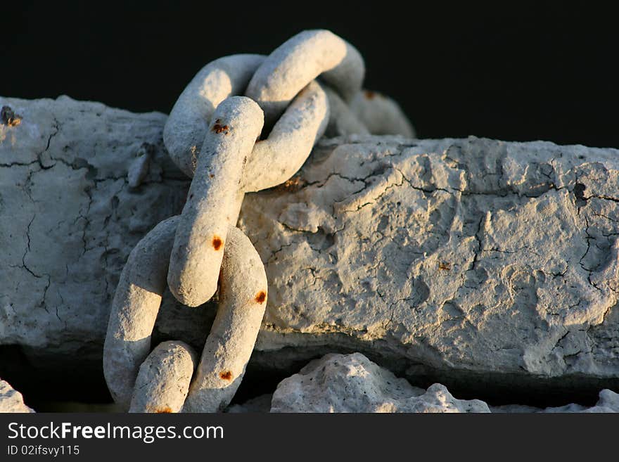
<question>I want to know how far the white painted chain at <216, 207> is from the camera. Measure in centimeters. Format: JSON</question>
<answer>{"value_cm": 39.7}</answer>
